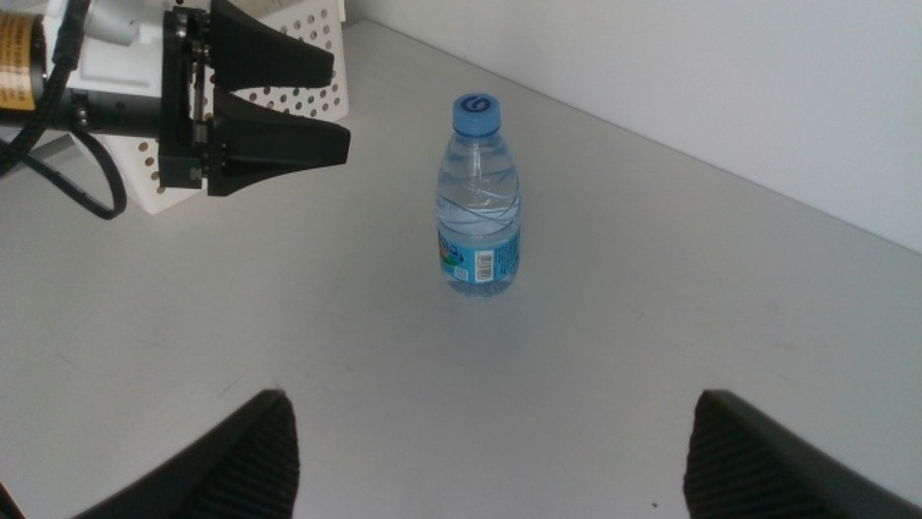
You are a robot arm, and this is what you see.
Q1. Is the bottle seen at (479, 201) still farther away than 65 cm along the line the tool tip is pointing? (Y/N)
A1. N.

